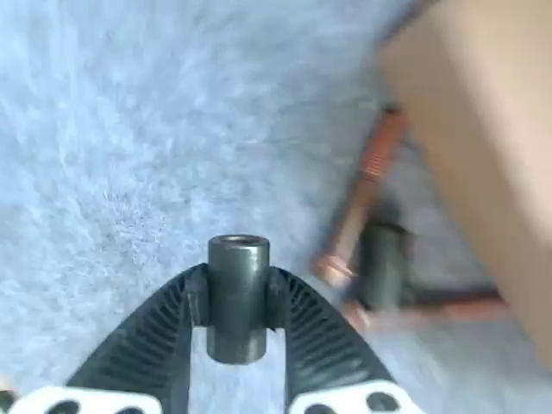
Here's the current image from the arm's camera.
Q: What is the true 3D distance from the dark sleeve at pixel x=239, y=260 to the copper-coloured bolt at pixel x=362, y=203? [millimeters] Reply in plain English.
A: About 85 mm apart.
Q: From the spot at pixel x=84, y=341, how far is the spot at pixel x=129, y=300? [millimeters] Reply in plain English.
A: 28 mm or so.
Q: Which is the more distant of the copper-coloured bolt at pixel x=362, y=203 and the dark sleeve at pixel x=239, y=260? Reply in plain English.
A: The more distant is the copper-coloured bolt.
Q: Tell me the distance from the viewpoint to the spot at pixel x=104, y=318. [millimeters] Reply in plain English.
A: Roughly 182 mm from the viewpoint.
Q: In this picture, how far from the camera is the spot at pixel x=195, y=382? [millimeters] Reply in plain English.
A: About 184 mm from the camera.
